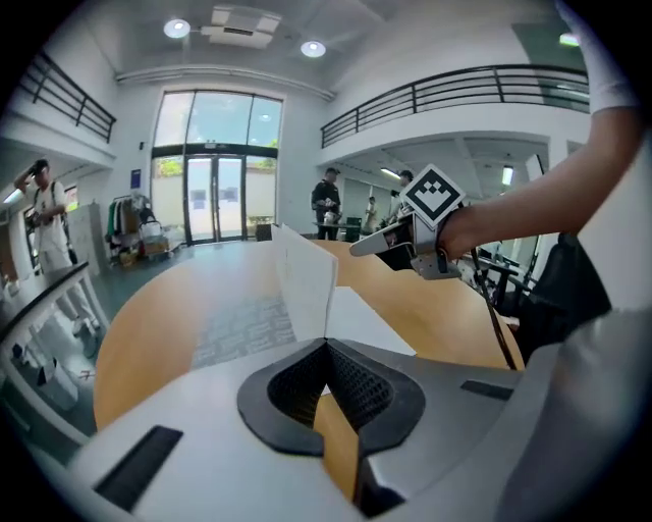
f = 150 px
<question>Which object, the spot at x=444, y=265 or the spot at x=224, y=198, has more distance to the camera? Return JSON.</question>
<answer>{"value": "spot at x=224, y=198"}</answer>
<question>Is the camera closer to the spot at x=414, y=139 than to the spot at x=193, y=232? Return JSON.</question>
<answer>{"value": true}</answer>
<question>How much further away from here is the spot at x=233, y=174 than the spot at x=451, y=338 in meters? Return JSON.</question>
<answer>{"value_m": 3.16}</answer>
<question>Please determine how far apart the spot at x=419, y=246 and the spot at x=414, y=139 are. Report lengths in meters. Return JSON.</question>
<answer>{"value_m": 3.01}</answer>
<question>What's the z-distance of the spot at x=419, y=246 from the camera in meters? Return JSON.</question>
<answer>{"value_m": 0.20}</answer>
